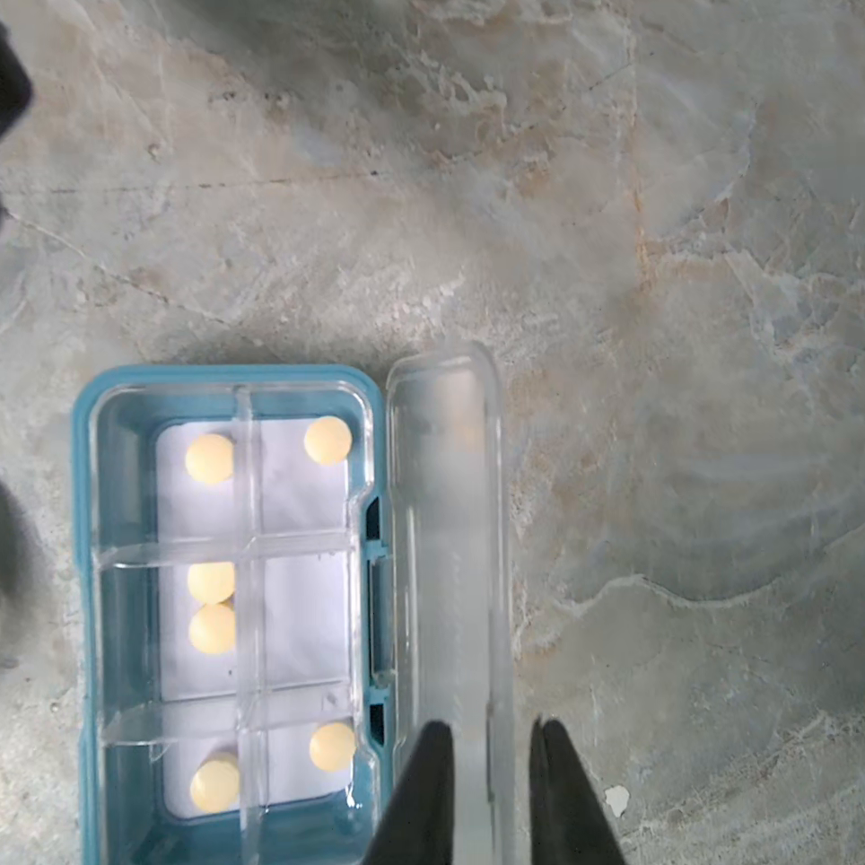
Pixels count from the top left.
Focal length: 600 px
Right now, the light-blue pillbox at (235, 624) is 3.1 in from the gripper tips.
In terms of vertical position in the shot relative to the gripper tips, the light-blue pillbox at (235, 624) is further up.
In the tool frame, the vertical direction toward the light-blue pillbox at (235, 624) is down.
